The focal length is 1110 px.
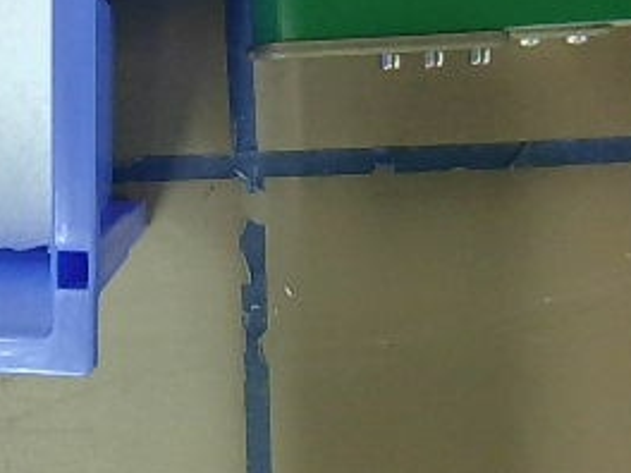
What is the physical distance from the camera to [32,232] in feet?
1.298

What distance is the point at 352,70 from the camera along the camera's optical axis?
0.427 m

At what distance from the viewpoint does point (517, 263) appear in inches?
17.34

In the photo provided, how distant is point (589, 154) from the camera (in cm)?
43.6

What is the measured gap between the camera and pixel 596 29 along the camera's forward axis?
0.361m

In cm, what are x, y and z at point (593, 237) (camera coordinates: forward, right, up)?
(44.1, 10.7, -0.1)

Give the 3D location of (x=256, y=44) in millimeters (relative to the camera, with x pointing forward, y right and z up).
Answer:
(360, -19, 62)

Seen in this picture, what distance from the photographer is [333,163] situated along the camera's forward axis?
0.431 meters

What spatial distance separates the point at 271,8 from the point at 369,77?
0.268ft

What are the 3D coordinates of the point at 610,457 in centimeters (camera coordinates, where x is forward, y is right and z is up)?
(45.3, 11.8, -8.9)

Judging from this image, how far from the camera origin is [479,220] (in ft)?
1.435

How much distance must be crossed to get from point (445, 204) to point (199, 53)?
11.1cm

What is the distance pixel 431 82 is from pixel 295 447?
0.153 m

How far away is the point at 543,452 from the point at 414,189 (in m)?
0.119

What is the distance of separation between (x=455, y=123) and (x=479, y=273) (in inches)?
2.33

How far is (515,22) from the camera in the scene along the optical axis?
35.5 cm

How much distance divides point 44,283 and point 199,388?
0.102 meters

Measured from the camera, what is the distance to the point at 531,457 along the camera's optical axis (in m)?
0.451
